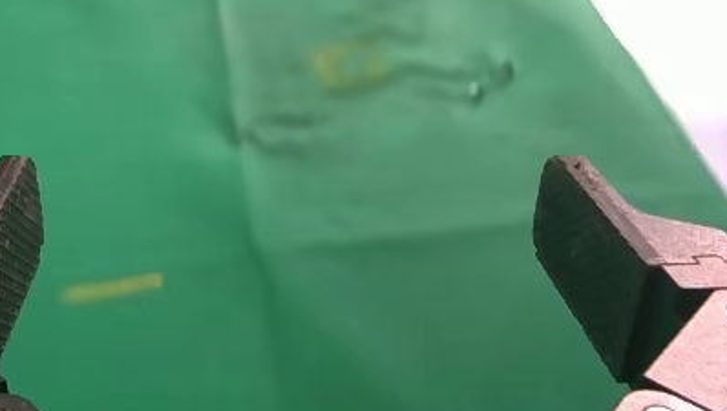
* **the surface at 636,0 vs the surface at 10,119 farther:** The surface at 636,0
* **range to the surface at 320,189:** 48 cm
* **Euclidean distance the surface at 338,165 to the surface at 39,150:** 19 cm
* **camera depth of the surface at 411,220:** 47 cm
